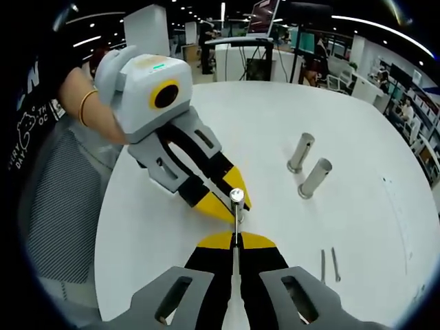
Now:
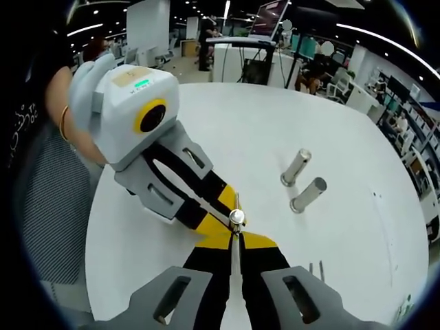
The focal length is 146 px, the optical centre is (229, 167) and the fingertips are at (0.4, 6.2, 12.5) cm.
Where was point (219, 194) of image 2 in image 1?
[225, 174]
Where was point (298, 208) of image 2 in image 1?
[306, 193]
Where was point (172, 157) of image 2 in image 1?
[184, 137]
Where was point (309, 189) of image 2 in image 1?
[314, 171]
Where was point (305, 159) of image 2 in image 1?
[308, 142]
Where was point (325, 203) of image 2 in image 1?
[333, 188]
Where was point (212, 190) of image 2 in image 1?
[219, 170]
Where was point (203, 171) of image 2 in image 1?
[212, 151]
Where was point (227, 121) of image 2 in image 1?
[232, 115]
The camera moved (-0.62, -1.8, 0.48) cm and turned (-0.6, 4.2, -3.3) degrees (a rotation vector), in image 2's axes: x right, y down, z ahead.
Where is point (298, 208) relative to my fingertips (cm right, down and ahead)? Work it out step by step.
In image 1: (306, 193)
Lens distortion: too large to triangulate
Depth ≈ 18.1 cm
Right of the camera ≈ 9.6 cm
Down from the camera ≈ 5.7 cm
Offset = (right, down, depth) − fingertips = (9.6, 5.7, 18.1) − (0.4, 6.2, 12.5) = (9.2, -0.5, 5.6) cm
Between the fingers? no
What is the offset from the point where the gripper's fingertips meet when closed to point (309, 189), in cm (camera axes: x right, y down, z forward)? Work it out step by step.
In image 1: (314, 171)
Lens distortion: too large to triangulate
Depth ≈ 15.7 cm
Right of the camera ≈ 9.7 cm
Down from the camera ≈ 2.6 cm
Offset = (right, down, depth) − fingertips = (9.7, 2.6, 15.7) − (0.4, 6.2, 12.5) = (9.3, -3.6, 3.2) cm
Between the fingers? no
